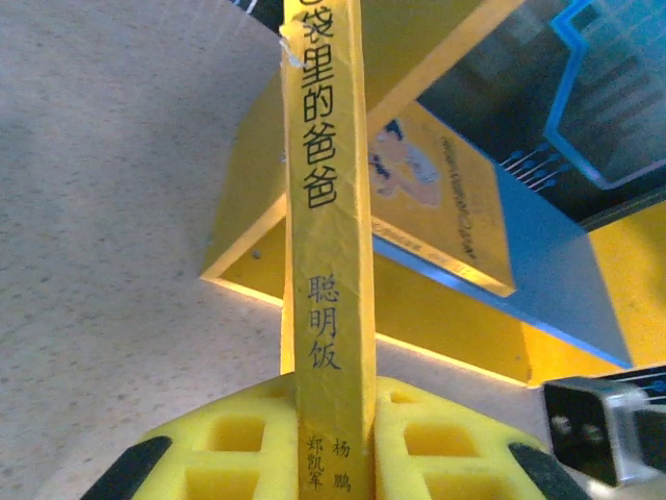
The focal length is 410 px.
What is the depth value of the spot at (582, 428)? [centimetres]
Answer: 19.0
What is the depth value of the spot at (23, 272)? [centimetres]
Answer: 27.2
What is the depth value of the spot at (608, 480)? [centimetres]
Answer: 17.8
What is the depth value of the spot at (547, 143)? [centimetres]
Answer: 70.2
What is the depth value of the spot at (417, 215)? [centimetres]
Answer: 30.2
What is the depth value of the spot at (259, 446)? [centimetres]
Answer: 7.0
